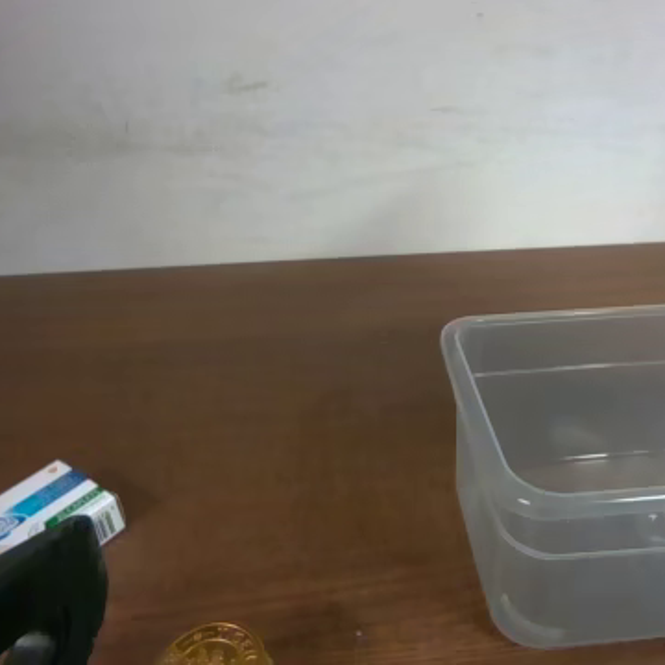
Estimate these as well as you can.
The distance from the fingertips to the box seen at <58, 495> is 27.3 cm.
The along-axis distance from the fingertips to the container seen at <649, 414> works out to 22.2 cm.
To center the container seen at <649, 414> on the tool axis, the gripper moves 14.6 cm to the right and 12.3 cm down.
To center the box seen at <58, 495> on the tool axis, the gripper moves 17.2 cm to the left and 13.4 cm down.
